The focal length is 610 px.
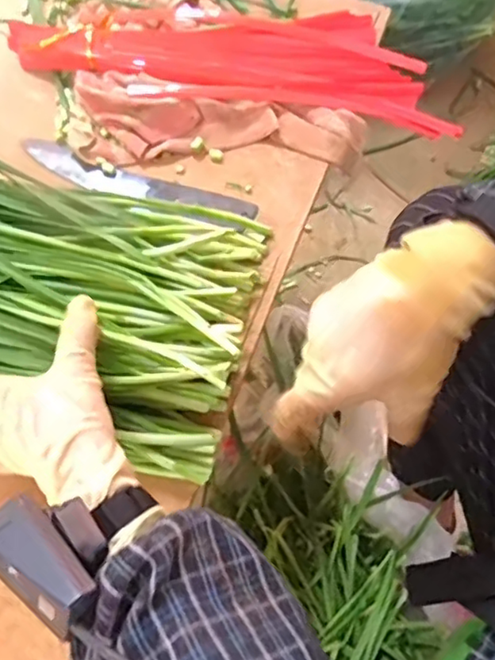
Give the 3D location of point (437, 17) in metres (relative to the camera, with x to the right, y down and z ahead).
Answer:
(0.285, -0.469, 0.922)

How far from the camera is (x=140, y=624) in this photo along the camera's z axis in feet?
0.897

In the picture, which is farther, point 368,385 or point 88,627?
point 368,385

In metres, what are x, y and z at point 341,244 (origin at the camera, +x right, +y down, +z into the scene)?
(0.146, -0.133, 0.953)

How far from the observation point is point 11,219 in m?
0.467

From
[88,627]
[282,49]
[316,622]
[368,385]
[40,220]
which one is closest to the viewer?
[88,627]

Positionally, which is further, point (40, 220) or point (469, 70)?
point (469, 70)

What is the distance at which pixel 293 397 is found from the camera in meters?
0.351

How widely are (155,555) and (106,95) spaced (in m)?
0.410

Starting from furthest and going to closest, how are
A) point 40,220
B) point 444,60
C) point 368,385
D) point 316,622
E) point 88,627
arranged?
1. point 444,60
2. point 316,622
3. point 40,220
4. point 368,385
5. point 88,627

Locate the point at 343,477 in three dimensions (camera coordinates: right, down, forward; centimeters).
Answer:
(11.1, 17.1, 70.3)

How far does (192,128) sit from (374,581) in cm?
52.8

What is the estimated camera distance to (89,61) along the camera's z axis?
21.72 inches

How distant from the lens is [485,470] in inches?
17.17

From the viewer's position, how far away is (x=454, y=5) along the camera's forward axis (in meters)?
0.920

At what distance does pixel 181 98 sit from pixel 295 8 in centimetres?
17.4

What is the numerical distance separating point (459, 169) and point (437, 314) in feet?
2.569

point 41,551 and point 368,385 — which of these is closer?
point 41,551

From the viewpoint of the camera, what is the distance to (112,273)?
437 mm

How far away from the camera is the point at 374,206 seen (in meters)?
0.972

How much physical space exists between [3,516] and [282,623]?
147mm

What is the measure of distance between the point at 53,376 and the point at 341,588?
17.99 inches

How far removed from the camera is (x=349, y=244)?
0.954m
